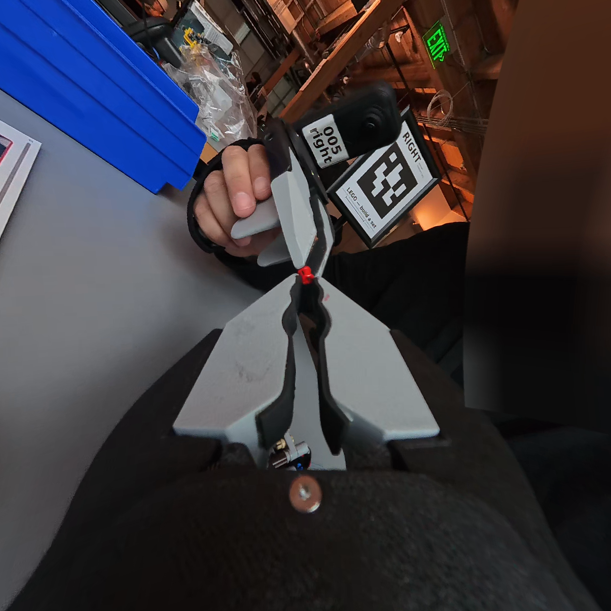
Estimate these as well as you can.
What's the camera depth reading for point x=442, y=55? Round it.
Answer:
About 3.2m.
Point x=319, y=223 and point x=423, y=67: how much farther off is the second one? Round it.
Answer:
3.7m more distance.
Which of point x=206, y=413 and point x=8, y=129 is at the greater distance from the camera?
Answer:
Probably point x=8, y=129.
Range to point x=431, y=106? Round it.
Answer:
3.9m.
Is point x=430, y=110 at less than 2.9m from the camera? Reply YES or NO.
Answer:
NO.
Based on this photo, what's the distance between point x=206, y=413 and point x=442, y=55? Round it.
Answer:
It's about 4.6m.
